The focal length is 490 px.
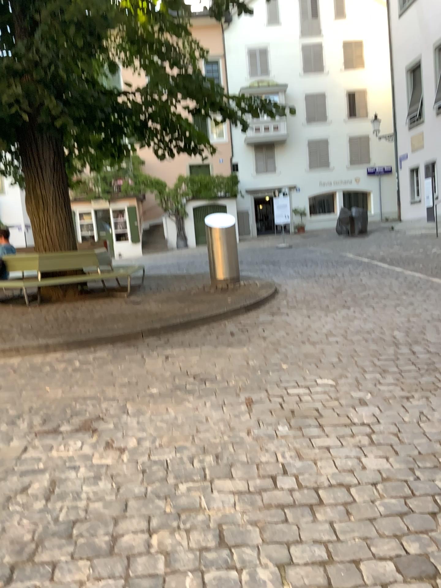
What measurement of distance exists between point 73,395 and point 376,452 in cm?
203

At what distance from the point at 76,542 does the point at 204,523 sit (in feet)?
1.69

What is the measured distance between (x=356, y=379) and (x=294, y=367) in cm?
49

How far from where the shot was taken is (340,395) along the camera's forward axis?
10.7 feet

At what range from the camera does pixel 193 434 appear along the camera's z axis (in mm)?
2783

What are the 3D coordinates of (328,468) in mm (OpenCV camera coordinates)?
(532, 883, 2387)

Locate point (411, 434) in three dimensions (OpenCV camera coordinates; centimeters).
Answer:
(106, 81, 271)

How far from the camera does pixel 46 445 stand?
2715mm

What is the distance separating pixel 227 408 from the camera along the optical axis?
310cm

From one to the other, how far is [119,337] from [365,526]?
10.5 ft

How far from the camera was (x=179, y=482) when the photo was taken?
7.59ft

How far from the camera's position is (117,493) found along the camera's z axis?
2238 millimetres

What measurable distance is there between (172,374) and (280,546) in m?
2.00

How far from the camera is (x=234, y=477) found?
234cm

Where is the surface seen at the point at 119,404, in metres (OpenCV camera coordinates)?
(-0.66, 0.77, 3.23)

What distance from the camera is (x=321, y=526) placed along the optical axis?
1982 millimetres

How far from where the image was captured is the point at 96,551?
6.15 feet
